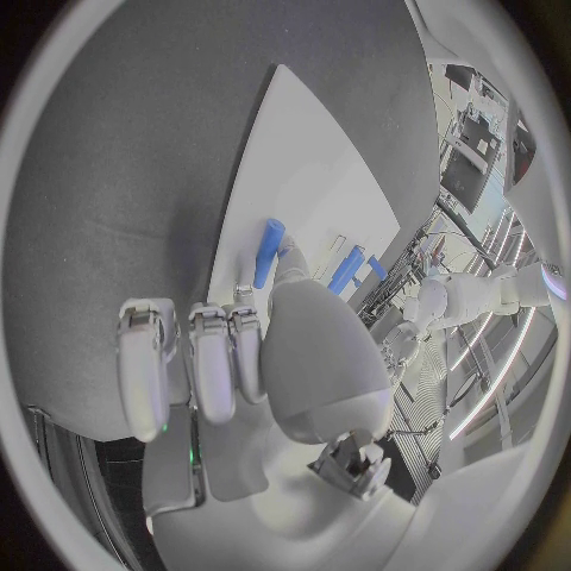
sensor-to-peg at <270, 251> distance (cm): 13
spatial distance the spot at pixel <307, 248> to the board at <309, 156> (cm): 8
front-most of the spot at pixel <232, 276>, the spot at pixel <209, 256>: spot at pixel <209, 256>
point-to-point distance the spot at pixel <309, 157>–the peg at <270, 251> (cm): 7
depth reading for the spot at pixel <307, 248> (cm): 17
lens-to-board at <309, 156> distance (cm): 11
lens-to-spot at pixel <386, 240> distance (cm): 31
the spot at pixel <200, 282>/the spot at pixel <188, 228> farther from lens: spot at pixel <200, 282>
